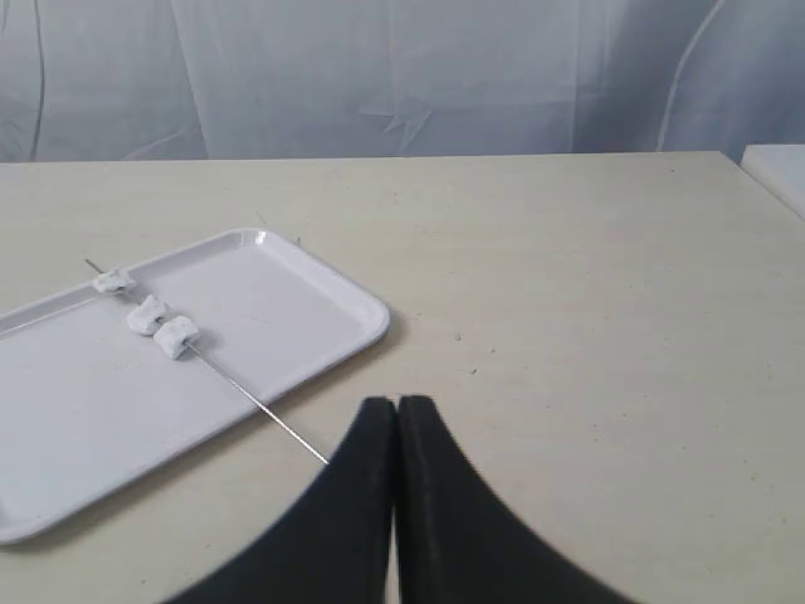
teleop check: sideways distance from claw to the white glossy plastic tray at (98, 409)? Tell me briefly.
It comes to 0.172 metres left.

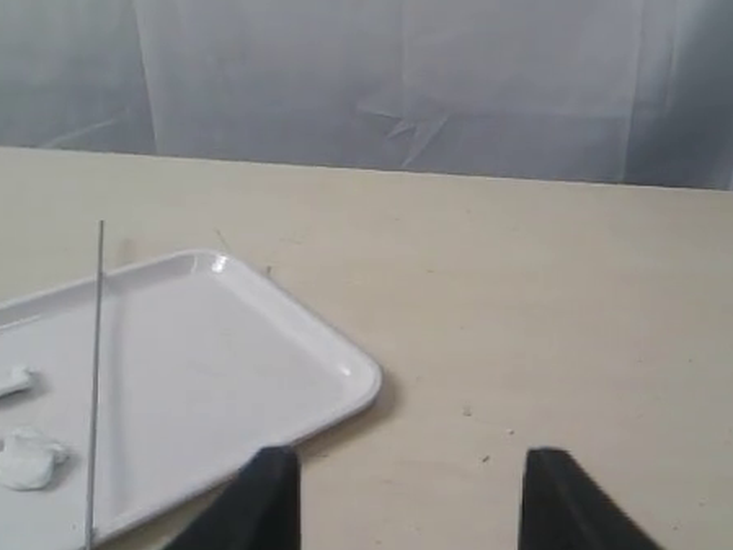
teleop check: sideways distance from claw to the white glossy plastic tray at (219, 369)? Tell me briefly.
It comes to 0.103 metres left.

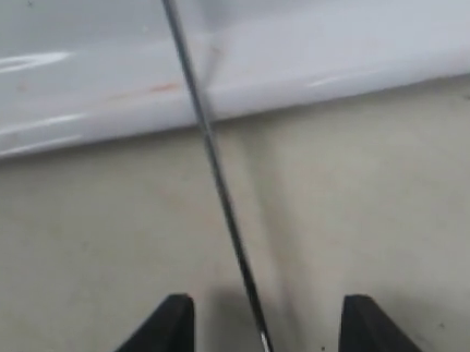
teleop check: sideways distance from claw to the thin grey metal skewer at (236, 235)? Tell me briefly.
It comes to 0.008 metres left.

